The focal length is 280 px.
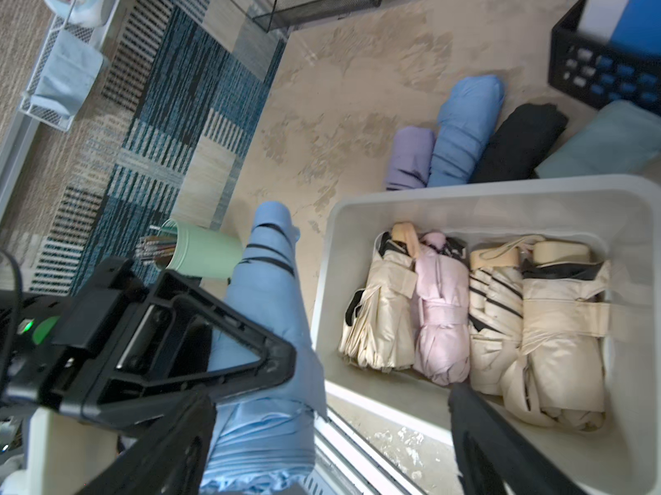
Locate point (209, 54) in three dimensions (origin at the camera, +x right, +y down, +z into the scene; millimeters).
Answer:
(-301, -449, 689)

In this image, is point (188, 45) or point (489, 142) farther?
point (188, 45)

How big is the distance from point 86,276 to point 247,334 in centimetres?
71.2

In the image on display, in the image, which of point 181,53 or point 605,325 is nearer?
point 605,325

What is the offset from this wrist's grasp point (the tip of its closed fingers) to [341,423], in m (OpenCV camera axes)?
(0.018, 0.215, 0.357)

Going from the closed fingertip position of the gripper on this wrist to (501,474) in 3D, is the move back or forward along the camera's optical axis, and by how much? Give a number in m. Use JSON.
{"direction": "back", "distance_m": 0.027}

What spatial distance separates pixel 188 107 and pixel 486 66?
25.70 inches

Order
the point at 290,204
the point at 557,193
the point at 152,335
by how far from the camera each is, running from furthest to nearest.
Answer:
the point at 290,204, the point at 557,193, the point at 152,335

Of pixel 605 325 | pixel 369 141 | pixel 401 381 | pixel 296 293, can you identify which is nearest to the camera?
pixel 296 293

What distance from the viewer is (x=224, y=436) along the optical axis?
0.414 feet

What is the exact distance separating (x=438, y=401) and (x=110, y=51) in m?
0.809

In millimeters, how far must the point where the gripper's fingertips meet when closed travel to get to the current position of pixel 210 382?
68

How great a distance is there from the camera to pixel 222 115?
2.473ft

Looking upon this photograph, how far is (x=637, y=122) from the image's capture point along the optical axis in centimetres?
28.7

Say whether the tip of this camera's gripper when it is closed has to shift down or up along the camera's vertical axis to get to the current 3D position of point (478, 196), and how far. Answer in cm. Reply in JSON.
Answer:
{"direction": "up", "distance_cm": 9.5}

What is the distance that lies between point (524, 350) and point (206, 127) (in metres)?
0.795

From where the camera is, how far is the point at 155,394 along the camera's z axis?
0.415 feet

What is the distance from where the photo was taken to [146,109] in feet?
2.064

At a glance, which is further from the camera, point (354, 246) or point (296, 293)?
point (354, 246)

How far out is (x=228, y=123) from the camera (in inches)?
30.36

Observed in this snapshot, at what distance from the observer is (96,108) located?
0.567 metres

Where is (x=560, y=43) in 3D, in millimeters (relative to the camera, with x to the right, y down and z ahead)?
(260, -216, 313)

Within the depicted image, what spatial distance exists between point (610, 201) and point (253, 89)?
2.704 feet

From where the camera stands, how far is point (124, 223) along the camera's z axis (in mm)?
661

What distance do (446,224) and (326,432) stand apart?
0.366 metres

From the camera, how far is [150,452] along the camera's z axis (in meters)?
0.067

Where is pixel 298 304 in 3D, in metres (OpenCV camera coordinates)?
(-0.019, 0.032, 0.169)
